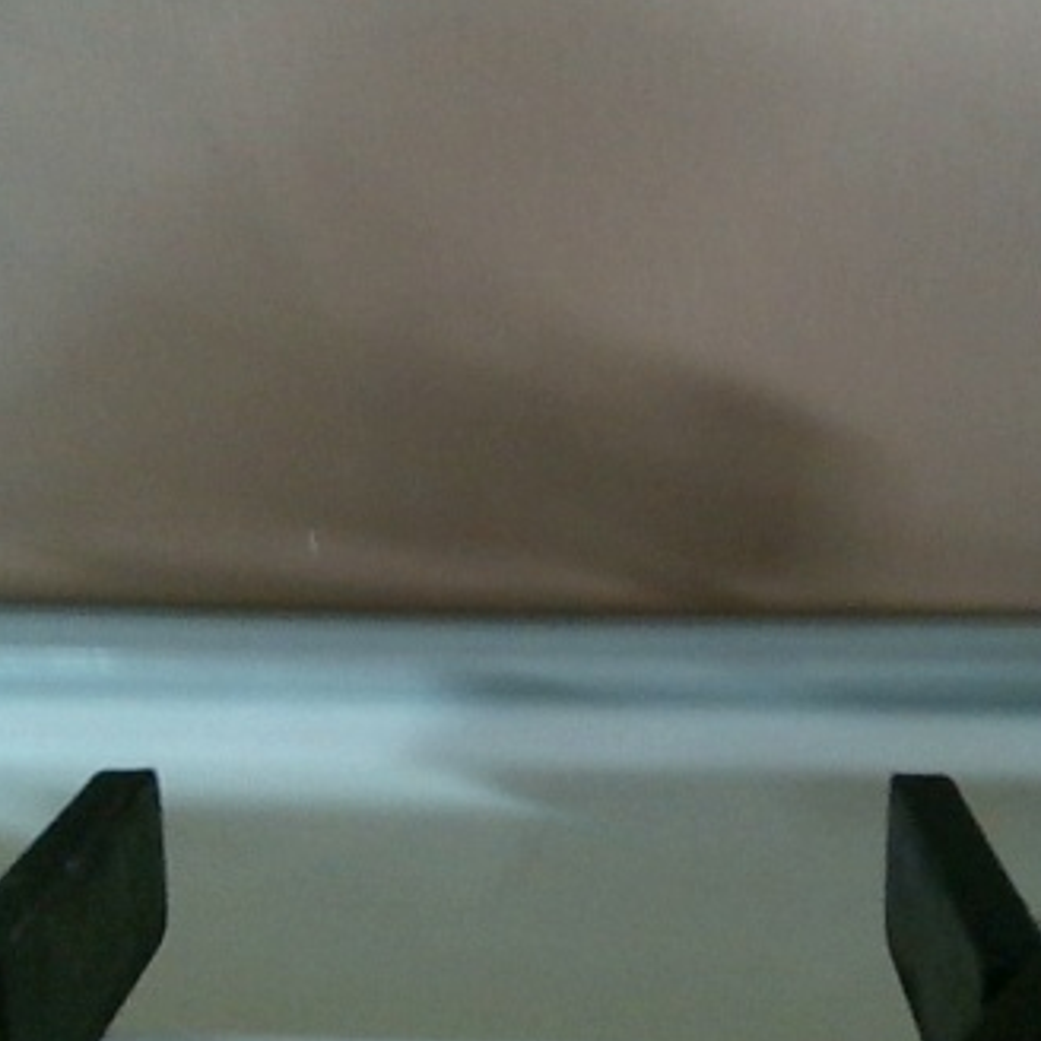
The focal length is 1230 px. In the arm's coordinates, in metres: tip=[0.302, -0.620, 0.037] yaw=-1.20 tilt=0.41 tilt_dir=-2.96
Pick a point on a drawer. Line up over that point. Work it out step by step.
Drawer: at (528, 699)
Going straight down, the gripper lands at: (551, 686)
Offset right in the image ≈ -0.004 m
Offset up in the image ≈ -0.002 m
Image right, in the arm's axes = (cos(yaw), sin(yaw)) = (cos(-1.20), sin(-1.20)) = (0.362, -0.932)
Image up, in the arm's axes = (-sin(yaw), cos(yaw)) = (0.932, 0.362)
Move = offset right × image right + offset up × image up = -0.004 × (0.362, -0.932) + (-0.002) × (0.932, 0.362) = (-0.003, 0.003) m
New position = tip + move = (0.302, -0.620) + (-0.003, 0.003) = (0.299, -0.617) m
Length of the move = √((-0.003)² + 0.003²) = 0.004 m
Lined up before the move (within 0.02 m)? 0.004 < 0.02, so yes
